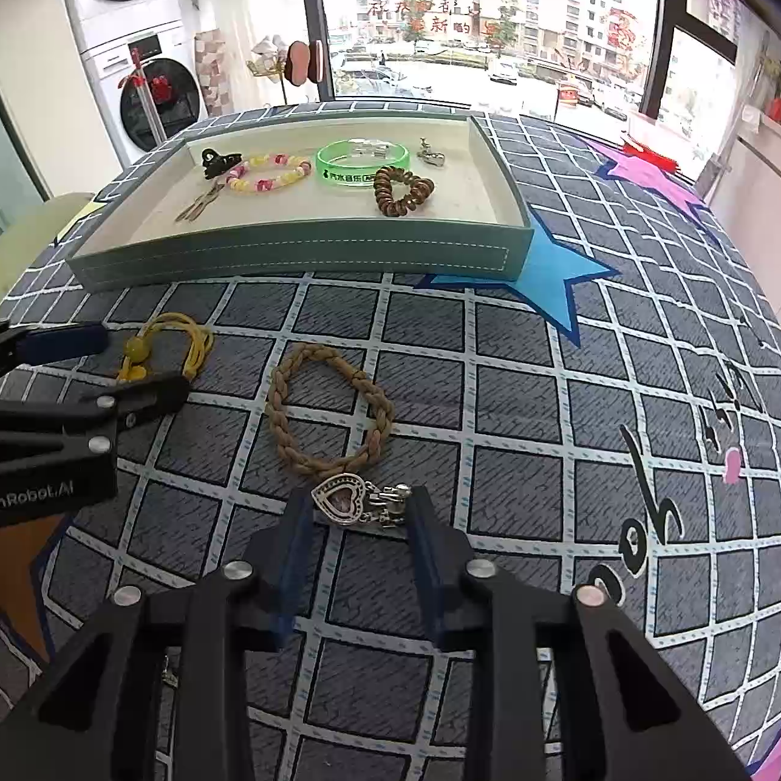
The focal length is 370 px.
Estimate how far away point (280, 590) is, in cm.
7.2
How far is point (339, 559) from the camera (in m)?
0.121
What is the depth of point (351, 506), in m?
0.127
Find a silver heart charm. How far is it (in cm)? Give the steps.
Location: (341, 497)
Edge pixels: (332, 477), (355, 523)
Apparent span = √((355 - 332)² + (523 - 477)²) = 51 px
Actual span ≈ 1.8 cm
Depth = focal length · actual span / apparent span = 370 · 1.8 / 51 = 13.1 cm
